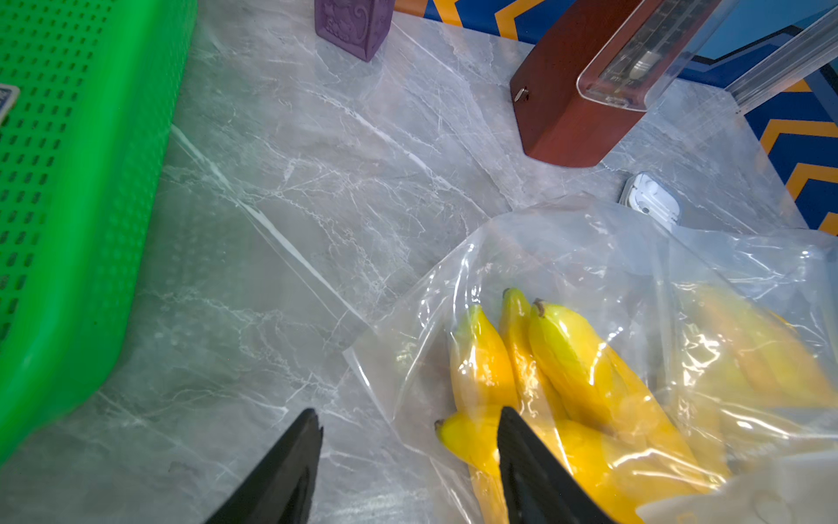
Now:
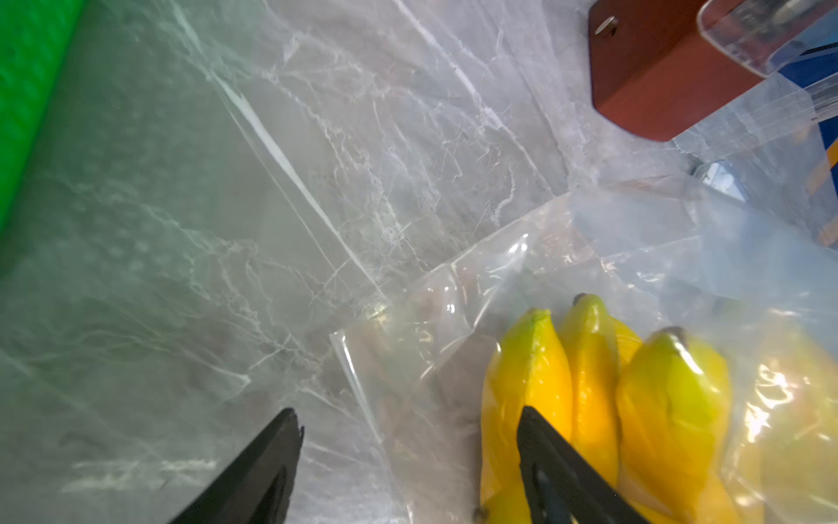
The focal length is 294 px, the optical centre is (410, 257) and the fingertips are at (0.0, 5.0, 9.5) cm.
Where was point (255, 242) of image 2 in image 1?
[280, 310]
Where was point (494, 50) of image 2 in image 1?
[437, 133]
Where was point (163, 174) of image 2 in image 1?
[215, 276]
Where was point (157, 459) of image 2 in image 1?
[231, 474]
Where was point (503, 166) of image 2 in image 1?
[457, 216]
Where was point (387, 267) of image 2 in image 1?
[376, 310]
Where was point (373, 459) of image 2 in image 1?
[385, 458]
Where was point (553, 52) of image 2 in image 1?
[484, 121]
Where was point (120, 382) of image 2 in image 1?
[202, 423]
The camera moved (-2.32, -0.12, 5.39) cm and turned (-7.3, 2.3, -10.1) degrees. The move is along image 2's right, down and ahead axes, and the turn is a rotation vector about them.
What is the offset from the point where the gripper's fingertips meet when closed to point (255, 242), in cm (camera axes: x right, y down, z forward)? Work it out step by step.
In image 1: (280, 310)
Lens distortion: small
Without the rotation = (280, 310) rotated by (7.3, -2.3, 10.1) degrees = (263, 248)
Parallax in x = 263 - 255 = 8 px, too small to triangulate
Estimated depth: about 13.3 cm
Right of the camera = (x - centre x) * depth / focal length = (255 - 410) * 13.3 / 294 = -7.0 cm
Down from the camera = (y - centre y) * depth / focal length = (242 - 257) * 13.3 / 294 = -0.7 cm
From the fingertips = (right, down, depth) - fingertips = (-7.0, -0.7, 13.3) - (0.0, 5.0, 9.5) = (-7.0, -5.7, 3.8) cm
Would the fingertips close on that exact spot? no
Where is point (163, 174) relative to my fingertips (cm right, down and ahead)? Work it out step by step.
In image 1: (215, 276)
Lens distortion: small
Without the rotation = (215, 276) rotated by (7.3, -2.3, 10.1) degrees = (199, 202)
Parallax in x = 199 - 163 = 36 px
Pixels from centre = 199 - 410 = -211 px
Depth = (focal length * move right - pixels from centre * move ahead) / parallax = (294 * (-2.32) - (-211) * 5.39) / 36 = (-682.08 - (-1137.29)) / 36 = 455.21 / 36 = 12.6 cm
Right of the camera: about -10.6 cm
Down from the camera: about -3.3 cm
From the fingertips = (right, down, depth) - fingertips = (-10.6, -3.3, 12.6) - (0.0, 5.0, 9.5) = (-10.6, -8.3, 3.1) cm
Would the fingertips close on that exact spot? no
